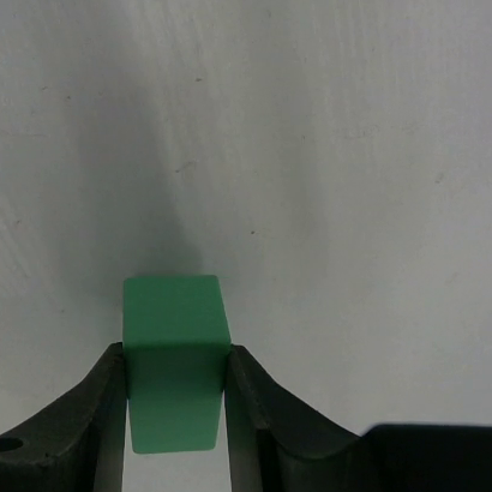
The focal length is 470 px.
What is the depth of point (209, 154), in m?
0.136
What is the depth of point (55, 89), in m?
0.119
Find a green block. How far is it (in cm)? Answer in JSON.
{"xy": [177, 339], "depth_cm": 12.6}
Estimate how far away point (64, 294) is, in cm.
15.2
